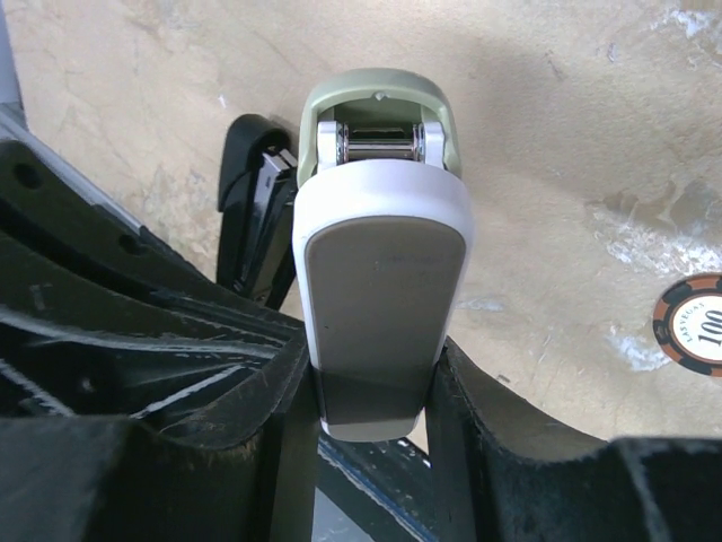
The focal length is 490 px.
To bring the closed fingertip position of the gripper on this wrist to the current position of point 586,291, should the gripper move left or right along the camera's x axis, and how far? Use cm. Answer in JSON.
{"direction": "right", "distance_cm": 9.0}

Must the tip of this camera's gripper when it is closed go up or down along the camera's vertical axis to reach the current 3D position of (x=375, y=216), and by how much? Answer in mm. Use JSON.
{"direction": "up", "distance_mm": 37}

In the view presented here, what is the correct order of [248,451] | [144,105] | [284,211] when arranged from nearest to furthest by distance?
[248,451]
[284,211]
[144,105]

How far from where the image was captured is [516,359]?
0.234 metres

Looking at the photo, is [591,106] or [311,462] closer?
[311,462]

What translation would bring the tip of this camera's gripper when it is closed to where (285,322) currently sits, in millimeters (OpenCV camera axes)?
(-29, -11, 20)

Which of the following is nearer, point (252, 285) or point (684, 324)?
point (684, 324)

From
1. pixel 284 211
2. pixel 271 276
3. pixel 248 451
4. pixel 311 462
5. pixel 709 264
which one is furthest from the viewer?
pixel 271 276

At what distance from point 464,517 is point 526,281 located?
0.483ft

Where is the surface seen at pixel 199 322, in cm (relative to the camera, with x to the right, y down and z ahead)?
(-4.9, 1.6, 15.1)

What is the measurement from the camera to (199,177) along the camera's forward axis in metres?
0.343

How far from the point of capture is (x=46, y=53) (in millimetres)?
415

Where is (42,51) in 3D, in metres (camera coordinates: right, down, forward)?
(-0.265, -0.183, 0.416)

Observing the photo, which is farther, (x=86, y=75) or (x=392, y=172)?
(x=86, y=75)

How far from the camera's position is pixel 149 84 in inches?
13.32

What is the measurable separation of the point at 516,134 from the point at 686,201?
6.6 centimetres

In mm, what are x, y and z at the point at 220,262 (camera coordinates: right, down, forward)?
(-90, -5, 317)

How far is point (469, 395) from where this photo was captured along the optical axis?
0.091 m

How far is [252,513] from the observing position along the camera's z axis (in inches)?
2.57

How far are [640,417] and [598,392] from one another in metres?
0.019

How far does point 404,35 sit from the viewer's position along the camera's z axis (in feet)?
0.683

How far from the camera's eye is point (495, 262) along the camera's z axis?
0.221 meters

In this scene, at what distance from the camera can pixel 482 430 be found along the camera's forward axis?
7.4cm

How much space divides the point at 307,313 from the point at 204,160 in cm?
26.5

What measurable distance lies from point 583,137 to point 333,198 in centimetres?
13.8

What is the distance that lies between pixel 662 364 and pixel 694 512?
0.191 metres

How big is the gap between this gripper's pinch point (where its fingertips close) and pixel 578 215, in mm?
105
